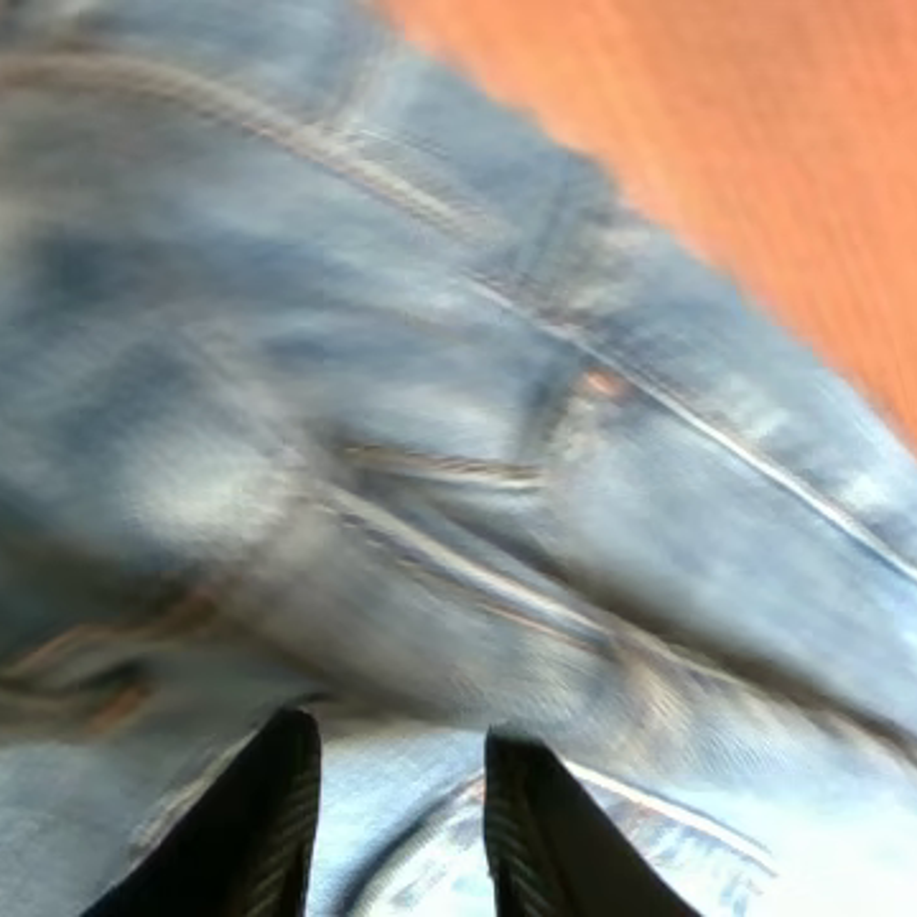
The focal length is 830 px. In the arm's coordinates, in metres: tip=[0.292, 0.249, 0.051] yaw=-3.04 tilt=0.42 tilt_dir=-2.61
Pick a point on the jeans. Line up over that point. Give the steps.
Jeans: at (197, 403)
Where the gripper would land: (281, 565)
Error right in the image ≈ -0.012 m
Error up in the image ≈ 0.029 m
Image right, in the arm's axes = (cos(yaw), sin(yaw)) = (cos(-3.04), sin(-3.04)) = (-0.995, -0.101)
Image up, in the arm's axes = (-sin(yaw), cos(yaw)) = (0.101, -0.995)
Move = error right × image right + error up × image up = -0.012 × (-0.995, -0.101) + 0.029 × (0.101, -0.995) = (0.015, -0.028) m
Target = tip + move = (0.292, 0.249) + (0.015, -0.028) = (0.307, 0.221) m
Length of the move = √(0.015² + (-0.028)²) = 0.032 m
Lined up already (within 0.02 m)? 0.032 ≥ 0.02, so no
